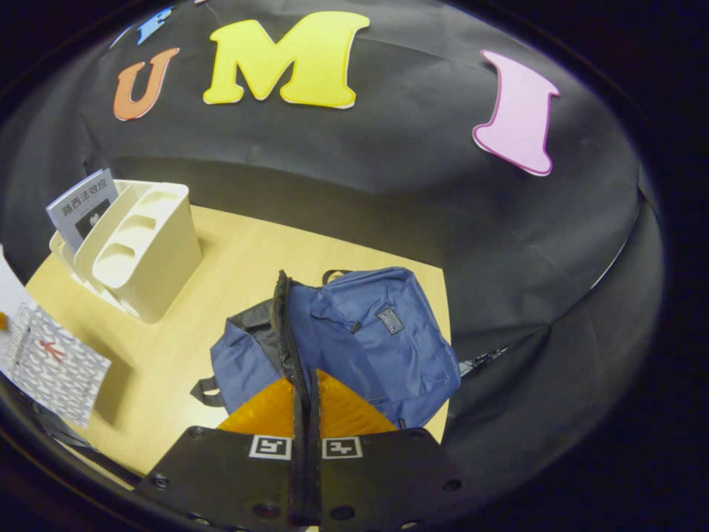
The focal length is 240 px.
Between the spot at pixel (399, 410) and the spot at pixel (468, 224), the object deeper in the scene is the spot at pixel (468, 224).
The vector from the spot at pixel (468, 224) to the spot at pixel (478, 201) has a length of 6.3 centimeters.
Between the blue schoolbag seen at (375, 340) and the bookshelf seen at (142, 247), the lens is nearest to the bookshelf.
